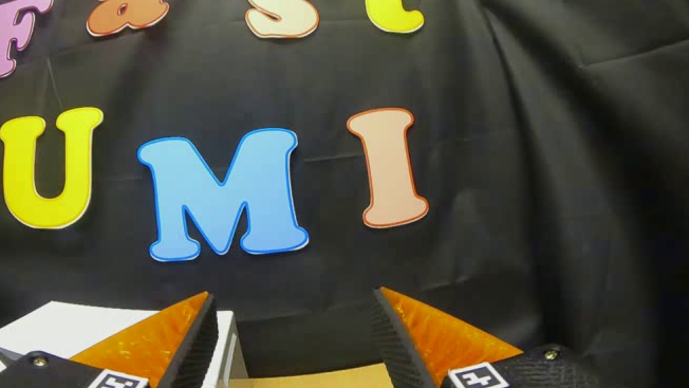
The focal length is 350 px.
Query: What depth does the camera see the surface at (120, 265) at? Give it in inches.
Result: 24.8 in
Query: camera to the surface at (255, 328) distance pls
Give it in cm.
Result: 69.6 cm
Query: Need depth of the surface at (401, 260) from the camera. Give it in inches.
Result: 31.4 in
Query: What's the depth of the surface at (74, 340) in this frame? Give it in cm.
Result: 37.7 cm
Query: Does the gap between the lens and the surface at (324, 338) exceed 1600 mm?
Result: no
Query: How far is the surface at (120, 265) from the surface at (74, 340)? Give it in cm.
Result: 28.0 cm
